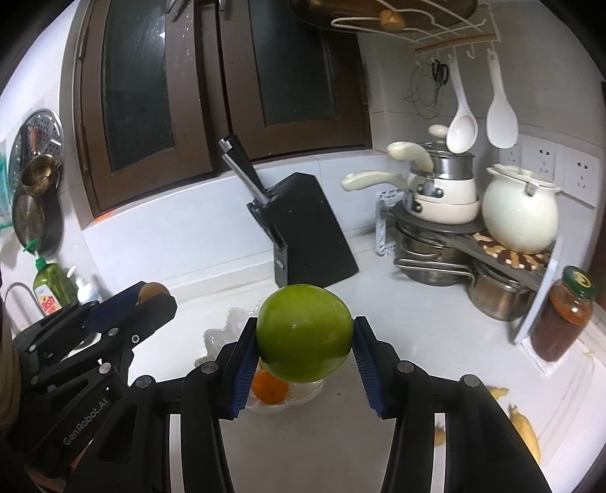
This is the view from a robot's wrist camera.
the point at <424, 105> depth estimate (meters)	0.41
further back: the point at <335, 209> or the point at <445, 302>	point at <335, 209>
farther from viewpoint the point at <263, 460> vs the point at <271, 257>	point at <271, 257>
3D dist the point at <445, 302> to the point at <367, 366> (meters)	0.40
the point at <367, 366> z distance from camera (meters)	0.09
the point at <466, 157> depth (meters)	0.33
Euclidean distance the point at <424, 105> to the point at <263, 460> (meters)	0.72
